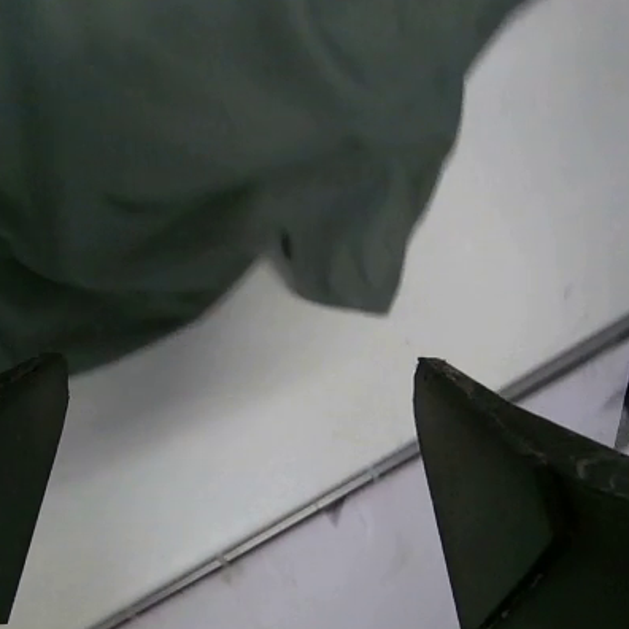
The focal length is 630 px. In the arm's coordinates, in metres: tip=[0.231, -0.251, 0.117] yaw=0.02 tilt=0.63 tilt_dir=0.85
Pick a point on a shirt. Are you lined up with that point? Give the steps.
Shirt: at (161, 119)
Going straight down, the gripper lands at: (135, 250)
Offset right in the image ≈ 0.012 m
Offset up in the image ≈ 0.046 m
Image right, in the arm's axes = (cos(yaw), sin(yaw)) = (cos(0.02), sin(0.02)) = (1.000, 0.020)
Image up, in the arm's axes = (-sin(yaw), cos(yaw)) = (-0.020, 1.000)
Move = offset right · image right + offset up · image up = 0.012 · (1.000, 0.020) + 0.046 · (-0.020, 1.000) = (0.011, 0.046) m
Goal = tip + move = (0.231, -0.251) + (0.011, 0.046) = (0.242, -0.205) m
Length of the move = √(0.011² + 0.046²) = 0.047 m
Lined up (within 0.02 m)? 0.047 ≥ 0.02, so no
